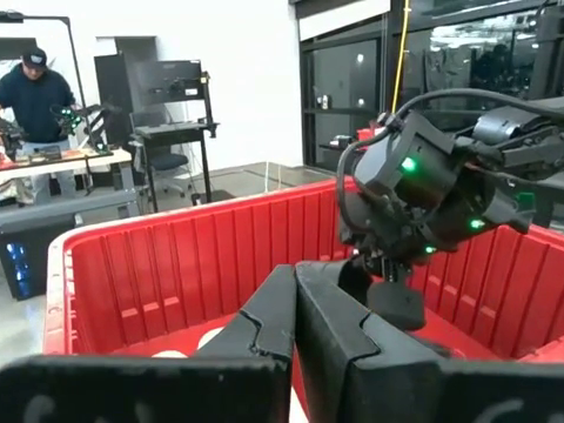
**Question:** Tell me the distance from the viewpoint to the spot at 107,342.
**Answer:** The camera is 547 mm from the spot at 107,342.

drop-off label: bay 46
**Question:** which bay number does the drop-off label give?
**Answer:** bay 46

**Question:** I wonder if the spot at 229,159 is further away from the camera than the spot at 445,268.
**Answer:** Yep.

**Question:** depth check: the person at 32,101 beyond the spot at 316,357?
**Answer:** Yep.

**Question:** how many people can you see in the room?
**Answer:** there is one person.

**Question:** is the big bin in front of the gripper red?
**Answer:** yes, the big bin is red.

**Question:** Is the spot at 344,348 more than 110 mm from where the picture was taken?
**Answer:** Nope.

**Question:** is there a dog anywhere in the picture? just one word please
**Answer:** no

